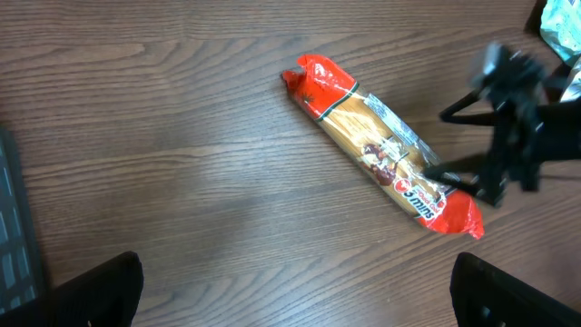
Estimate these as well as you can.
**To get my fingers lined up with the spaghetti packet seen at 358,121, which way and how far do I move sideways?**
right: 7.8 centimetres

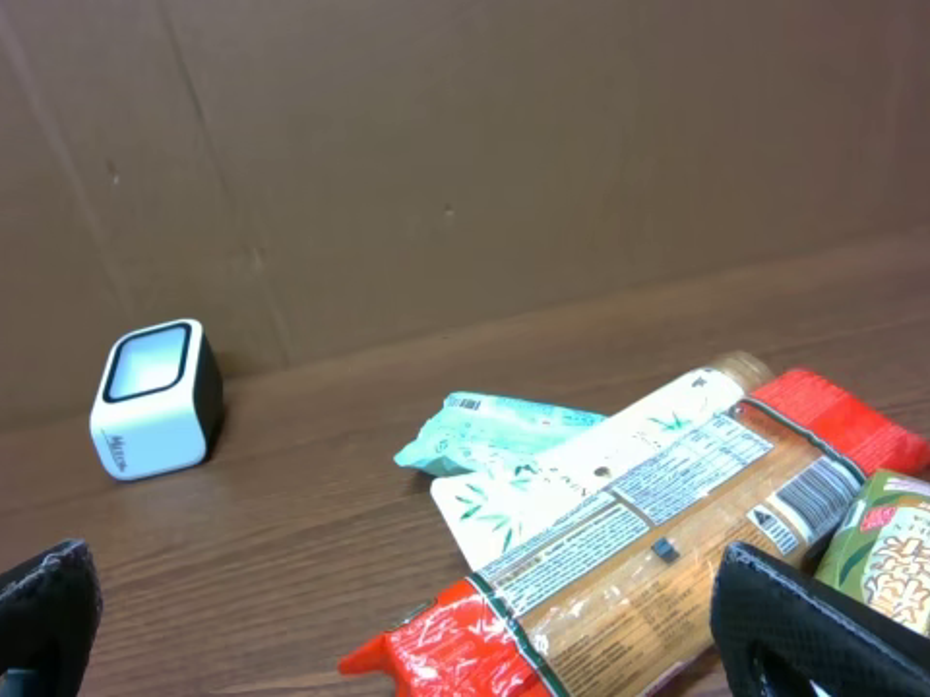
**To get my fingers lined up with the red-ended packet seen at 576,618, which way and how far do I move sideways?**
right: 6.7 centimetres

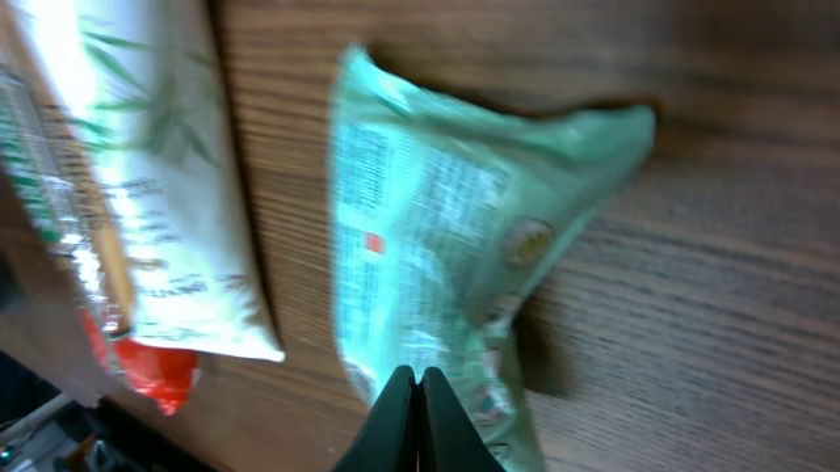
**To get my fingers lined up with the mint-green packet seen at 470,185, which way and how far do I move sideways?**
right: 1.3 centimetres

